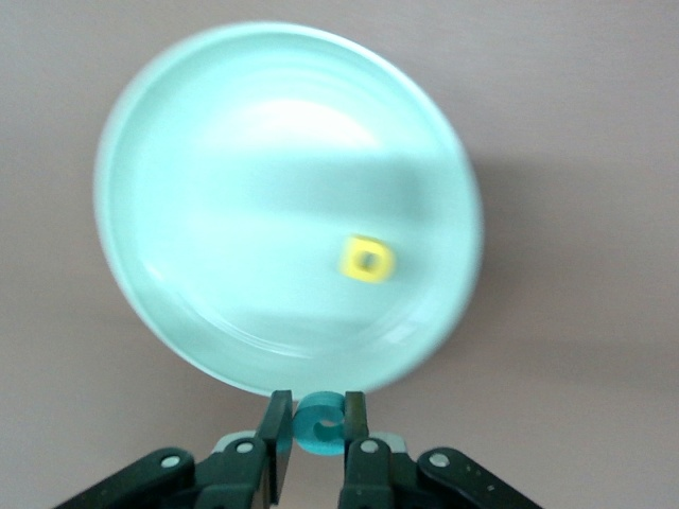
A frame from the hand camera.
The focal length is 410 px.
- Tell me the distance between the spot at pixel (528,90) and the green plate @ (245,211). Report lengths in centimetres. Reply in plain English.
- Looks like 15.6 cm.
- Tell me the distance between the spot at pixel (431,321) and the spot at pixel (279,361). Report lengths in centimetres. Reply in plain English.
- Looks like 9.3 cm.
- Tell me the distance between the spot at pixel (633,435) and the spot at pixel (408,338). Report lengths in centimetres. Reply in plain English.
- Looks like 15.6 cm.
